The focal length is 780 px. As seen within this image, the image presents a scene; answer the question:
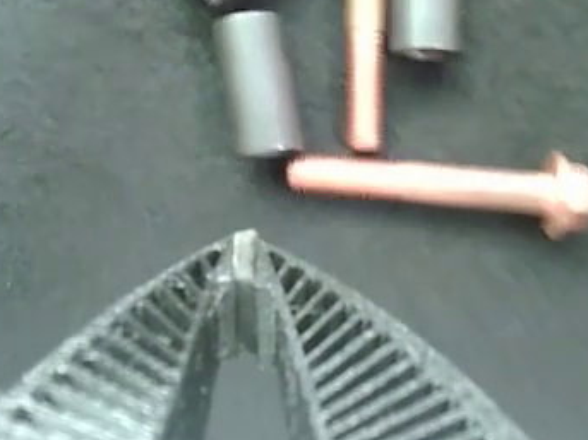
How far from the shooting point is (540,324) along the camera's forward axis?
7.90 inches

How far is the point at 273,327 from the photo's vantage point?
0.118 metres

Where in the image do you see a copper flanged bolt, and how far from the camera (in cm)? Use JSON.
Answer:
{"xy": [446, 184], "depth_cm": 18.9}

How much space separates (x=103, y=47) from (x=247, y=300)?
10.1 centimetres

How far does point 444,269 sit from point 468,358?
0.023 metres

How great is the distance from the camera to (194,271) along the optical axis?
12.0cm

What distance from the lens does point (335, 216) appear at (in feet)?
0.653

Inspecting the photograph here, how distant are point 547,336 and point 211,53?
4.39 inches

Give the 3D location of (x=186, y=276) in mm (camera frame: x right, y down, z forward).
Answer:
(-16, 8, 118)

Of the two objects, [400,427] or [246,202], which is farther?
[246,202]

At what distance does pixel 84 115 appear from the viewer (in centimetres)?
19.7

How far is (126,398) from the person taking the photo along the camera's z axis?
9.3cm

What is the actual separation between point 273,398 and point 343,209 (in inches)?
1.99

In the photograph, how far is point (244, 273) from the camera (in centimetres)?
12.2

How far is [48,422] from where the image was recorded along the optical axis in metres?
0.089

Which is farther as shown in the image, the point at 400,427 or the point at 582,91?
the point at 582,91

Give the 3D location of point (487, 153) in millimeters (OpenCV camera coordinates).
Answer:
(50, -17, 197)
